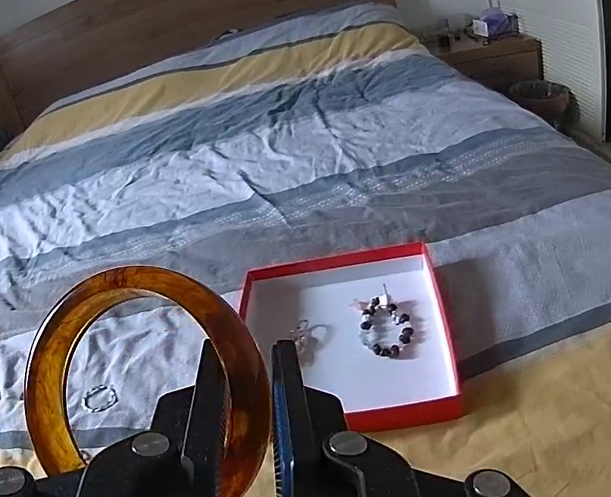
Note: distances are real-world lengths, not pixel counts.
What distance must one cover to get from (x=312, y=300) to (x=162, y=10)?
1641 millimetres

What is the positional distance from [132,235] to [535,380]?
668 mm

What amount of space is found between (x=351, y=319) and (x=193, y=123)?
90.8 cm

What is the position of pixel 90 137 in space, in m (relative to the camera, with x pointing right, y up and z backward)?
(-0.701, 0.365, -1.387)

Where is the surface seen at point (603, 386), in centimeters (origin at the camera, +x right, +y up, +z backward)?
(26.7, -12.2, -33.9)

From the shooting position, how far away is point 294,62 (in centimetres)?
144.1

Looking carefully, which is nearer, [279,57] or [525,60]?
[279,57]

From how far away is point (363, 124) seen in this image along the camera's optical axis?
955mm

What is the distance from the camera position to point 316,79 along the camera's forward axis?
1.342m

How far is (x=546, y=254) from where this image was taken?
49.2 centimetres

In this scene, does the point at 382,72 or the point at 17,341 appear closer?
the point at 17,341

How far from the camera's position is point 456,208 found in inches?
24.13

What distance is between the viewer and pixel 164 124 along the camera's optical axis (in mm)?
1276

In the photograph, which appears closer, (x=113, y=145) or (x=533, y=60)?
(x=113, y=145)

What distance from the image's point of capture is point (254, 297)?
0.542 meters

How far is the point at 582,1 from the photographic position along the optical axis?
121.1cm

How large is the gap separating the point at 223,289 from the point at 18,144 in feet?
4.467

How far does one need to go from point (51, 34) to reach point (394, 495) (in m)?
2.151

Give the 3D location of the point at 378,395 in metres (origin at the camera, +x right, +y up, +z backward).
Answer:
(0.069, -0.134, -0.411)

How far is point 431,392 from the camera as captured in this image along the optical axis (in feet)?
1.307

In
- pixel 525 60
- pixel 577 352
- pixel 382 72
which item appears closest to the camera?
pixel 577 352

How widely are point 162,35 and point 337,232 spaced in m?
1.520

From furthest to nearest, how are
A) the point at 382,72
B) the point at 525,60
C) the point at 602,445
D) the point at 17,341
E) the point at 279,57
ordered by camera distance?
the point at 525,60, the point at 279,57, the point at 382,72, the point at 17,341, the point at 602,445
